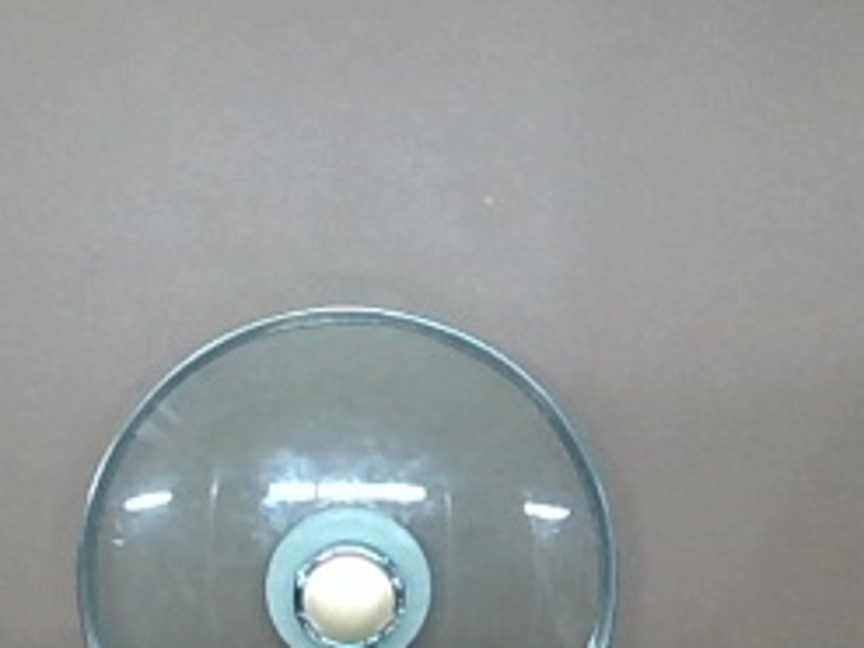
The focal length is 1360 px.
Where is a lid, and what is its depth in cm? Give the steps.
Pixel: (351, 565)
Endpoints: (82, 574), (613, 574)
Size in pixels = 613 - 82 = 531 px
True size ≈ 23.8 cm
Depth = focal length × true size / size in pixels = 1360 × 23.8 / 531 = 61.0 cm
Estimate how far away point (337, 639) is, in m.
0.571
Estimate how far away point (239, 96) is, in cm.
60.4
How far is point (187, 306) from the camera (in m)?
0.607
